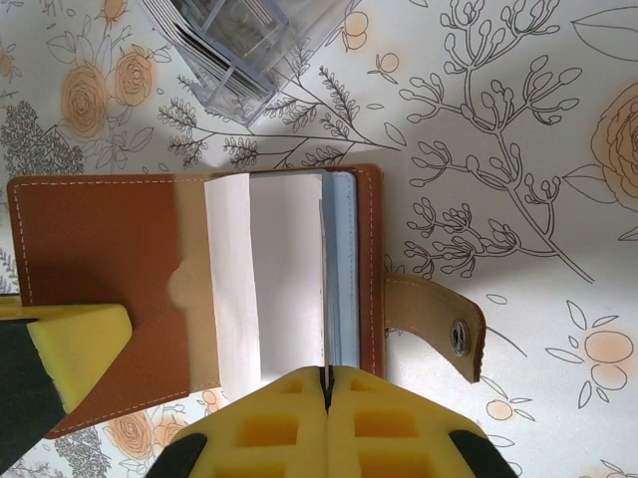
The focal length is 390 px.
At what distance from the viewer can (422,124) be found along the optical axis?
139 mm

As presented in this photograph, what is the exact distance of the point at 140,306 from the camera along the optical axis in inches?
6.44

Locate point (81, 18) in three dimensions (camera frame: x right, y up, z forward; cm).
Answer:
(-13.0, 11.9, 20.7)

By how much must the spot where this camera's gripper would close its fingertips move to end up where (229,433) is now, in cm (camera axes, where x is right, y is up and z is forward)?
(-1.6, 0.4, -3.0)

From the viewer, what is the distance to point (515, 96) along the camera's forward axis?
12.6 cm

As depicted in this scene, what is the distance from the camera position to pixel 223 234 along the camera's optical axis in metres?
0.143

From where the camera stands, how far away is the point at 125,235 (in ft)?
0.513

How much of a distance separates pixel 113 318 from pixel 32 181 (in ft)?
0.190

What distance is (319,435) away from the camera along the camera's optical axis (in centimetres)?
6.2

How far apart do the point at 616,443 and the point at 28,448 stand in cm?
19.3

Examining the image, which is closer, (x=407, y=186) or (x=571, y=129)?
(x=571, y=129)

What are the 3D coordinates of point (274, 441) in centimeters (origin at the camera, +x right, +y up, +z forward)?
(-0.9, -3.8, 7.2)

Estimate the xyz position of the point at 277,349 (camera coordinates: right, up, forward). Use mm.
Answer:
(-15, -37, 130)

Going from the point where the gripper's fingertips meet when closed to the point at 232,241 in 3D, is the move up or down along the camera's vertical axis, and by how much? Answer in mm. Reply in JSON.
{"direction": "up", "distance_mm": 35}

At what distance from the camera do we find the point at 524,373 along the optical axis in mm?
136

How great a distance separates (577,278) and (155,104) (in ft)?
0.645

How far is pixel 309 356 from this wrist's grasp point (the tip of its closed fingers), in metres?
0.035

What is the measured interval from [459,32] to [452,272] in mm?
83

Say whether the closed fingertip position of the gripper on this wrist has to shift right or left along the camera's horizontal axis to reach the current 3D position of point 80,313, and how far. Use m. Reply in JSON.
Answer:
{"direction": "left", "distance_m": 0.090}

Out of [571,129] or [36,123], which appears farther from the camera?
[36,123]

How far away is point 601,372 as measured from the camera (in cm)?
12.6

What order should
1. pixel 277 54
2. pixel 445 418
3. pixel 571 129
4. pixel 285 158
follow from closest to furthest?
1. pixel 445 418
2. pixel 571 129
3. pixel 277 54
4. pixel 285 158

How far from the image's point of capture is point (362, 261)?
134mm

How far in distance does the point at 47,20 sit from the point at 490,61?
0.788 feet

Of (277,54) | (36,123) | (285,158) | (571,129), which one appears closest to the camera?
(571,129)

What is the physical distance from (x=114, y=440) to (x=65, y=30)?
247mm
